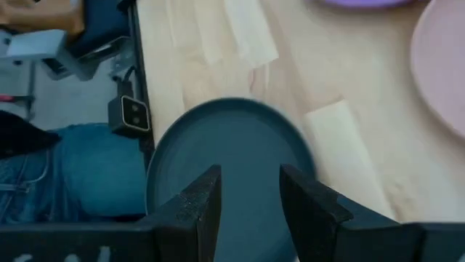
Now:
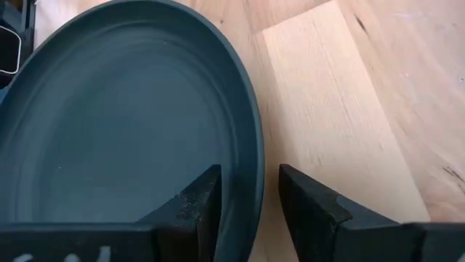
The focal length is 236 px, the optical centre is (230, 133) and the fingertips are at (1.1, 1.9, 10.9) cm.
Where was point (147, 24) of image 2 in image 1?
[233, 108]
